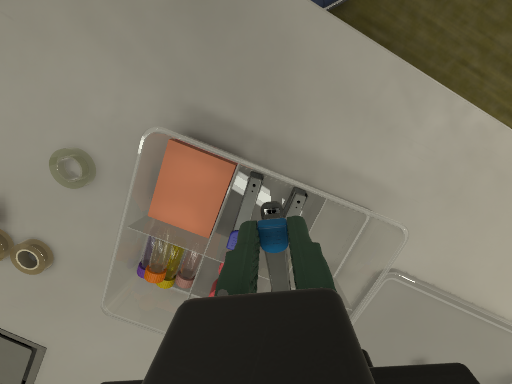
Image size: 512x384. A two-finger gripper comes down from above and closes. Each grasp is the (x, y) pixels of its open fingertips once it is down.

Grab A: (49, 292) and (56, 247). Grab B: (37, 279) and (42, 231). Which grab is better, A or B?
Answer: B

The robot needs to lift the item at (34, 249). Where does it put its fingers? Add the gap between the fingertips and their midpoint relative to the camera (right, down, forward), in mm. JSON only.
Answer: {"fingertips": [[21, 238], [49, 269]], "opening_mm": 50, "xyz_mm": [-277, 79, 316]}

